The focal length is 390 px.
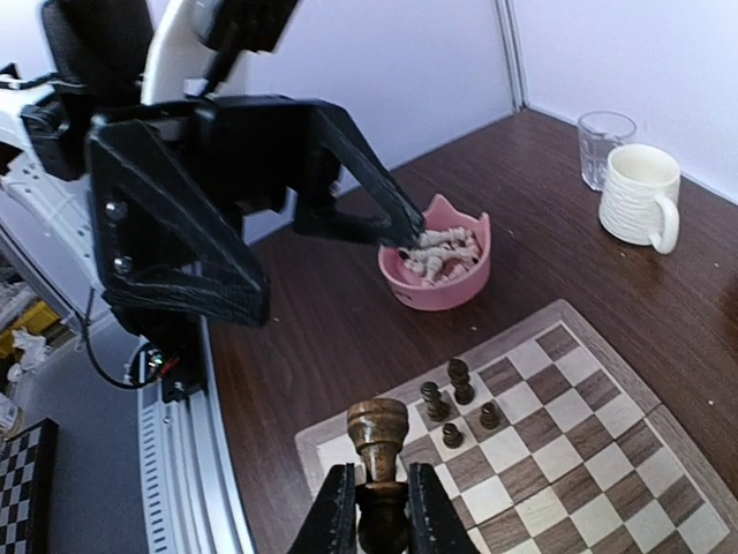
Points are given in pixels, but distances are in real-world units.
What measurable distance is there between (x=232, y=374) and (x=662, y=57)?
0.730 metres

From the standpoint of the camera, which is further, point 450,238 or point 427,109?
point 427,109

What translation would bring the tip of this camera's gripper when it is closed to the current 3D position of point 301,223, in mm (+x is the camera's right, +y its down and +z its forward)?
(-38, -79, 99)

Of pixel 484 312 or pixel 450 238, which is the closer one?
pixel 484 312

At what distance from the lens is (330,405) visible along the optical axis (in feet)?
1.229

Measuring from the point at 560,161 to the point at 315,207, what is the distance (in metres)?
0.511

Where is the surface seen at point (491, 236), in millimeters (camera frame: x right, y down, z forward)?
(148, -47, 479)

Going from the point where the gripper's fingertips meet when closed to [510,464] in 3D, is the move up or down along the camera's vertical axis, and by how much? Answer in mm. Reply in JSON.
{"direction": "down", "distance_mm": 89}

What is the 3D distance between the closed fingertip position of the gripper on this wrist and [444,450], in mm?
217

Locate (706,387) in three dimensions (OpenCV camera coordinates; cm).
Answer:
(30.0, 10.3, 25.5)

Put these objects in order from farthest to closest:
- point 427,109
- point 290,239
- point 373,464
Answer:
point 427,109 > point 290,239 > point 373,464

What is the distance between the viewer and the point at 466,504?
248mm

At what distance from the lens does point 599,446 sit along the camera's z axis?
244 mm

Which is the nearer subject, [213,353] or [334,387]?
[334,387]

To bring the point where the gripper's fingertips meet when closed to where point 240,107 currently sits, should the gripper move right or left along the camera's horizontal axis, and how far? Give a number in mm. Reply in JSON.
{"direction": "left", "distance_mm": 54}

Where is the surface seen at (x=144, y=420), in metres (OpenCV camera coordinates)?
(-0.297, 0.189, 0.420)

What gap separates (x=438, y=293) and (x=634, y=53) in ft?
1.596

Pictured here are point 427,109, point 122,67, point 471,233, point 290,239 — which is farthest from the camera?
point 427,109

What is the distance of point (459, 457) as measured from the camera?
0.908ft

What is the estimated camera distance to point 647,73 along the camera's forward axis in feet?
1.435

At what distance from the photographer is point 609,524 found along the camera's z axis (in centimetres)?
20.0

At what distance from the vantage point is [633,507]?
0.201m

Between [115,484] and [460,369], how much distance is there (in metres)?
0.429

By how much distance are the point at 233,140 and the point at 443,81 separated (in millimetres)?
649

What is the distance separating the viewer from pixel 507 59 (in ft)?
2.290

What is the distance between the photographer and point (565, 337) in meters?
0.320

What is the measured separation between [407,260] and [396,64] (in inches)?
15.23
